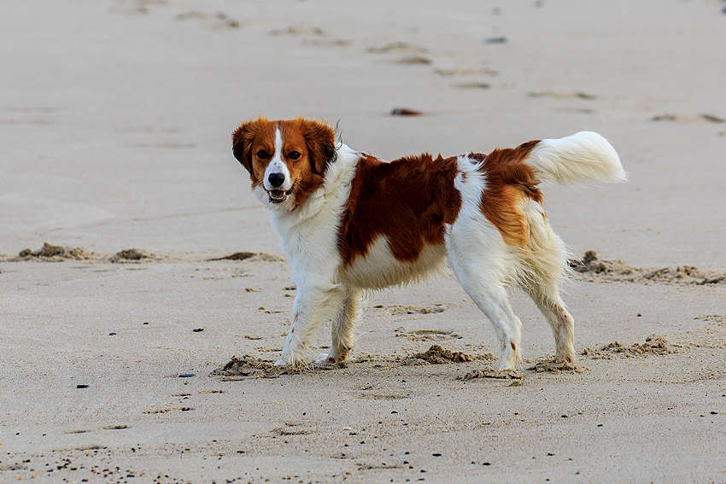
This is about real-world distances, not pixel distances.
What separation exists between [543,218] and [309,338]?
155 cm

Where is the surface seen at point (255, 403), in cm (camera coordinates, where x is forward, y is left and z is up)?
(875, 53, -79)

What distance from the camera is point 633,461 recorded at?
6984mm

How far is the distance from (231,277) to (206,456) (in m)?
6.37

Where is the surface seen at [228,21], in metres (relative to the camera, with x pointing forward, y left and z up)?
(37.50, 2.83, 4.64)

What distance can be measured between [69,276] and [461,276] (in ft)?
16.4

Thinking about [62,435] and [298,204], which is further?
[298,204]

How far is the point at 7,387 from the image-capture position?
9.24 metres

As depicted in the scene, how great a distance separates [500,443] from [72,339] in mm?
4212

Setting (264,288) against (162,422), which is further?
(264,288)

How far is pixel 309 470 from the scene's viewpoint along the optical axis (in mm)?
6984

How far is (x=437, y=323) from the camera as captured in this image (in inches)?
457

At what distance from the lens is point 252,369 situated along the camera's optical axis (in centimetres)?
991

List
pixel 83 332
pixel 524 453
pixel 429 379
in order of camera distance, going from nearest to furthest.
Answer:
pixel 524 453, pixel 429 379, pixel 83 332

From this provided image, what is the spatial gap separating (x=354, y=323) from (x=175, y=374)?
58.3 inches

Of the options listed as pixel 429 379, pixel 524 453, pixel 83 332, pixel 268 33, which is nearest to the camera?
pixel 524 453

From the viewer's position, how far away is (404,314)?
12078mm

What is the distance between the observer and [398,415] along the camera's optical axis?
27.0ft

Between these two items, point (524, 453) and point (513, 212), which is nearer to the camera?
point (524, 453)

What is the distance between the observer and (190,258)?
14695 millimetres

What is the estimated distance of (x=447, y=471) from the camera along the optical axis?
22.7 feet

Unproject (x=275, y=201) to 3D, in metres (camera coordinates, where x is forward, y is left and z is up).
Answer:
(10.12, 0.50, 0.23)

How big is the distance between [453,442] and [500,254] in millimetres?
2048
